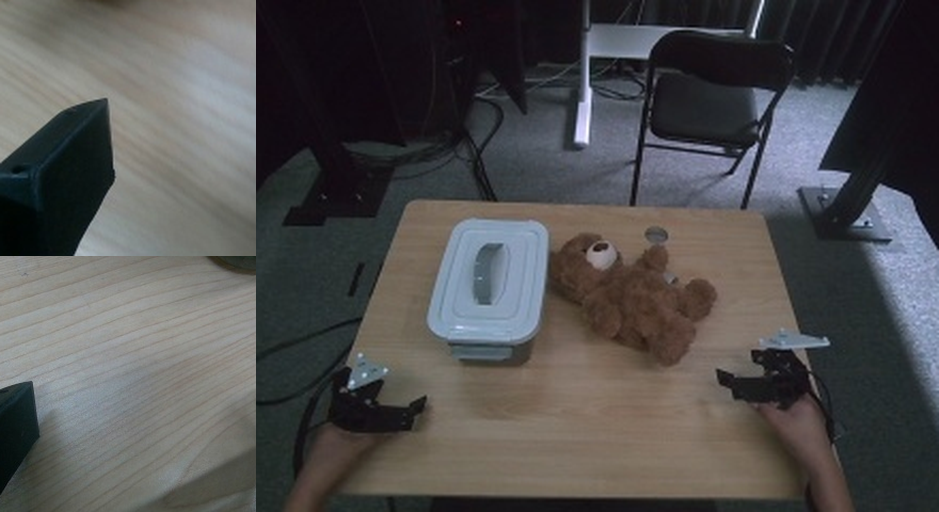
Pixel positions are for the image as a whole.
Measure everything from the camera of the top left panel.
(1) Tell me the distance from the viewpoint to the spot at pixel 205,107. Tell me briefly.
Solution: In camera coordinates, the spot at pixel 205,107 has a depth of 154 mm.
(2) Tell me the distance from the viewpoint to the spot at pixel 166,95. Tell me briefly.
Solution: In camera coordinates, the spot at pixel 166,95 has a depth of 163 mm.
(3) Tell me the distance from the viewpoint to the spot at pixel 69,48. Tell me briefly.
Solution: In camera coordinates, the spot at pixel 69,48 has a depth of 193 mm.
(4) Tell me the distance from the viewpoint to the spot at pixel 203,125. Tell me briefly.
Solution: In camera coordinates, the spot at pixel 203,125 has a depth of 152 mm.
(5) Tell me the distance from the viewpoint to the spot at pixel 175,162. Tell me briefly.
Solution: In camera coordinates, the spot at pixel 175,162 has a depth of 150 mm.
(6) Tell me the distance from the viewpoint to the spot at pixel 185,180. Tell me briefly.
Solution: In camera coordinates, the spot at pixel 185,180 has a depth of 145 mm.
